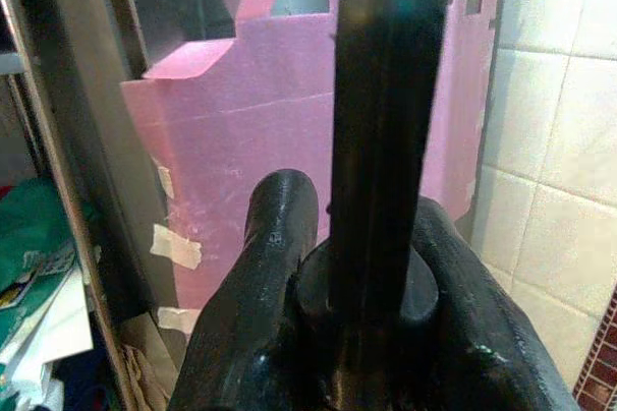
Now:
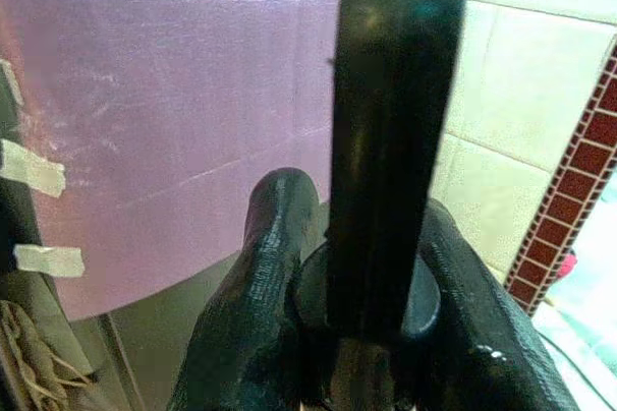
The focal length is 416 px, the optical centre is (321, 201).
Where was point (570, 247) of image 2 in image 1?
out of view
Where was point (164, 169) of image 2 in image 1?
hidden
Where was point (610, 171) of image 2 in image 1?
out of view
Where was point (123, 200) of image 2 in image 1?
hidden
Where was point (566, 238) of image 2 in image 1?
out of view
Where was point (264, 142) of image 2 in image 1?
hidden
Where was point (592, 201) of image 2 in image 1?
out of view
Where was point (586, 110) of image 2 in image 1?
out of view
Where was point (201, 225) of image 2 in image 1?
hidden
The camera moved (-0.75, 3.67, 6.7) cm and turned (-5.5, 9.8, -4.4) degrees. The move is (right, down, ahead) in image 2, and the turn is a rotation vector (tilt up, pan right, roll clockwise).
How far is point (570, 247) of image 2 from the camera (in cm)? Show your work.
Same point in image 1: out of view, so can't triangulate
Depth ≈ 71.8 cm
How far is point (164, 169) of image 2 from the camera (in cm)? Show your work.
Same point in image 1: hidden, so can't triangulate
Depth ≈ 40.3 cm
